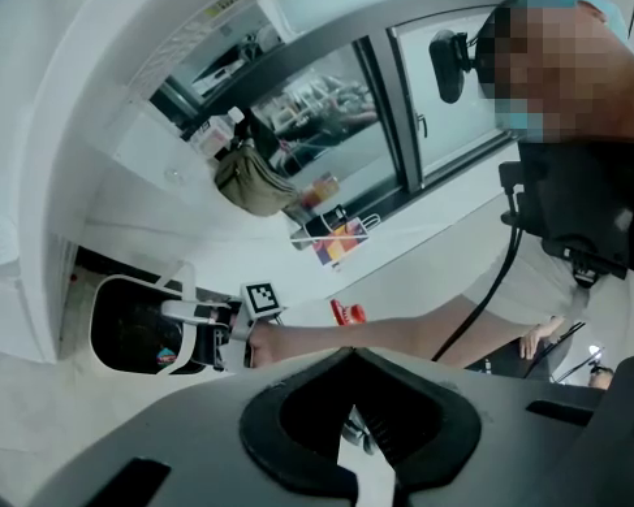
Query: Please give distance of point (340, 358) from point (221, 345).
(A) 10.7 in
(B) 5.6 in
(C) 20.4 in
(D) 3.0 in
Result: A
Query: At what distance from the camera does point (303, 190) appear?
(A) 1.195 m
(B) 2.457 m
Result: A
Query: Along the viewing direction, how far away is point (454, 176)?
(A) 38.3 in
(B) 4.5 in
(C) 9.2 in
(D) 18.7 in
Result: A
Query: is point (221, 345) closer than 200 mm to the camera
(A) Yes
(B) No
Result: B
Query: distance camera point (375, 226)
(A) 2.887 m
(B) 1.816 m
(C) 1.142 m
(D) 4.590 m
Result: C
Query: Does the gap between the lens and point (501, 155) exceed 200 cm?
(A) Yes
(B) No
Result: B
